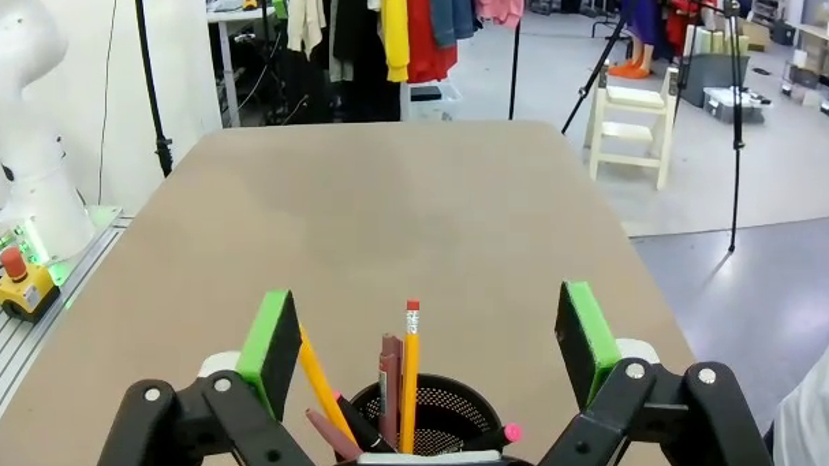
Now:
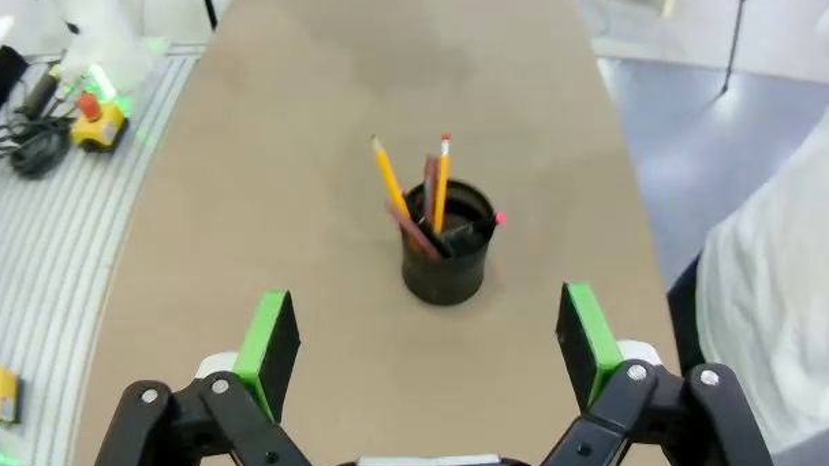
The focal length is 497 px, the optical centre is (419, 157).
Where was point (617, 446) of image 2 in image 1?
on the gripper
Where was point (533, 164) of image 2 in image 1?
[547, 348]
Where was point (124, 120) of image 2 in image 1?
[54, 289]
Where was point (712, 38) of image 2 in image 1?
[710, 201]
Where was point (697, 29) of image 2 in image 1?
[694, 194]
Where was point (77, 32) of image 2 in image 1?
[12, 178]
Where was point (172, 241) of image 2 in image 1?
[54, 432]
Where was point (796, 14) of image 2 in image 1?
[789, 157]
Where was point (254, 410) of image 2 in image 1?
on the gripper
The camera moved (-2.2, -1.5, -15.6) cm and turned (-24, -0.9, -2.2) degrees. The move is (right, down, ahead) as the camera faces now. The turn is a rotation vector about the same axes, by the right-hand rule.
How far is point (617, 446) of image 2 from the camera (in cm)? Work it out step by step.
Match in image 1: it moves with the camera, so can't triangulate
Depth ≈ 8.3 cm
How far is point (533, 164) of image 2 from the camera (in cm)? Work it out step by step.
Match in image 1: (547, 348)
Lens distortion: too large to triangulate
Depth ≈ 57.7 cm
